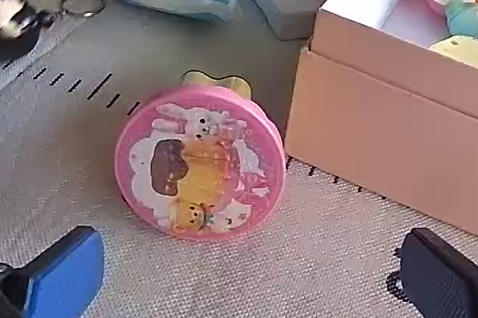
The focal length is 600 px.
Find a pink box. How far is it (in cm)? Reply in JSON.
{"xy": [387, 114], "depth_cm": 21.1}
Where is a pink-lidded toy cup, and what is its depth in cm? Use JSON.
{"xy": [199, 162], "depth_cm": 19.3}
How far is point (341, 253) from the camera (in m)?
0.21
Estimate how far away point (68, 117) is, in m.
0.25
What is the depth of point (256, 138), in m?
0.19
